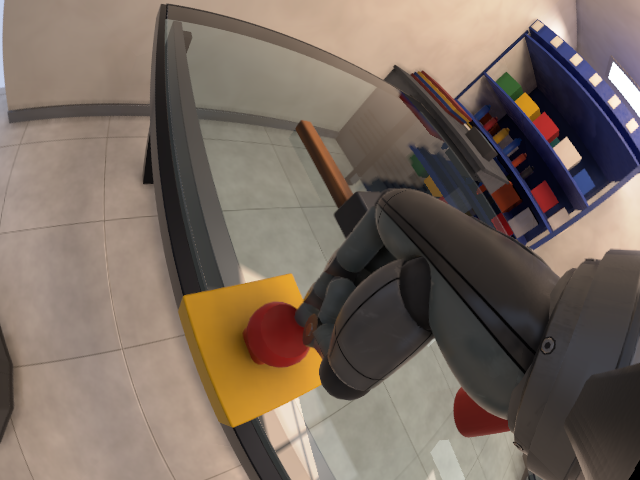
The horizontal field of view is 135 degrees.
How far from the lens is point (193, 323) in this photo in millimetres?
187

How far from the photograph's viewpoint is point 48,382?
1.625 feet

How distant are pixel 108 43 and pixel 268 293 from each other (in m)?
1.528

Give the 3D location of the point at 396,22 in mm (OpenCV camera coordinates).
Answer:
(523, -1487, 1390)

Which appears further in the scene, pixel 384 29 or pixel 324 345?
pixel 384 29

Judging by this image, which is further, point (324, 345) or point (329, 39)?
point (329, 39)

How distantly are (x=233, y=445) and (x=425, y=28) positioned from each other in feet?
7.745

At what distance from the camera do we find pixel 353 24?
1.332 meters

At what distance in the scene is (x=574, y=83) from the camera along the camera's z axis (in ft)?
4.811

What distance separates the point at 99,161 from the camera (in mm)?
1003

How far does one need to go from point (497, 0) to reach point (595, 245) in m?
3.506

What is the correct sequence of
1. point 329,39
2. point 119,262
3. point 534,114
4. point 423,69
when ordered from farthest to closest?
point 534,114, point 423,69, point 329,39, point 119,262

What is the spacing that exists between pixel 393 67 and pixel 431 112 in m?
0.519

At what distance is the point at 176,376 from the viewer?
807 millimetres

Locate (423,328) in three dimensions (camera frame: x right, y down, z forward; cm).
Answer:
(3.5, 3.0, 8.3)

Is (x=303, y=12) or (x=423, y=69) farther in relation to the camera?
(x=423, y=69)

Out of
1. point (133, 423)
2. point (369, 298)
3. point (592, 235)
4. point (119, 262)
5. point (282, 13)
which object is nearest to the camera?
point (369, 298)

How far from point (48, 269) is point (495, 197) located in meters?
3.673

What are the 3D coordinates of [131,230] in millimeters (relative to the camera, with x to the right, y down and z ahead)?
(-810, -41, 974)

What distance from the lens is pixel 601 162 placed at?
6.745 feet

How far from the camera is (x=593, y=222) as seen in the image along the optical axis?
8.225 ft

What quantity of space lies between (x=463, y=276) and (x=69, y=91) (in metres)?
1.792

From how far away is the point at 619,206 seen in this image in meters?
2.138
